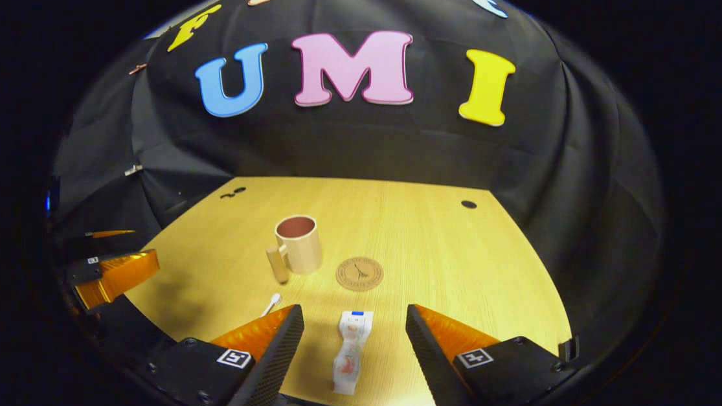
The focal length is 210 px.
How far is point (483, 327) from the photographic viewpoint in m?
0.24

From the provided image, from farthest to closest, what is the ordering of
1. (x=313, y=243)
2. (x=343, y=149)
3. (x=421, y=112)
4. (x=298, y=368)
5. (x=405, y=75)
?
(x=343, y=149) → (x=421, y=112) → (x=405, y=75) → (x=313, y=243) → (x=298, y=368)

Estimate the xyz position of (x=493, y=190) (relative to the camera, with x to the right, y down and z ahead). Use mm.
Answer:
(517, -68, 693)

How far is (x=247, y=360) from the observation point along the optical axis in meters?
0.05

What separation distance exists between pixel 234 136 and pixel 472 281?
90.5 cm

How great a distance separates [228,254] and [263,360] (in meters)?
0.44

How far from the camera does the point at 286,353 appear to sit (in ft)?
0.28

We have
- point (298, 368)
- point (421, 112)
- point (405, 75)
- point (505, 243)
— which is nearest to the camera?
point (298, 368)

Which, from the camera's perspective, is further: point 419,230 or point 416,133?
point 416,133

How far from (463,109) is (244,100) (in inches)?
28.33

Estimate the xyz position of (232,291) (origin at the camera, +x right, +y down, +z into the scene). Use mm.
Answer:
(-243, 186, 306)

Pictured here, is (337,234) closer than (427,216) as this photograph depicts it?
Yes

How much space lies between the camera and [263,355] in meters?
0.07

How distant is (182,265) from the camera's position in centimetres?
34.7

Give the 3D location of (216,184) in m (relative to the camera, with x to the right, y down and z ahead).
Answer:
(-0.646, -0.110, 0.773)

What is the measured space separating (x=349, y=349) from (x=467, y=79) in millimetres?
788

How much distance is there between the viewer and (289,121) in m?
0.63

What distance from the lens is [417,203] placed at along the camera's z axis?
1.994ft

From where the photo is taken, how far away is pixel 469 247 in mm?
421

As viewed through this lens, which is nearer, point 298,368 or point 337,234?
point 298,368

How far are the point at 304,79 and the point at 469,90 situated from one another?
50.9 cm

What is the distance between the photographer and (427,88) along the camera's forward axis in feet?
1.71

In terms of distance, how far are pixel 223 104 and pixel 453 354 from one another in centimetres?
88.3
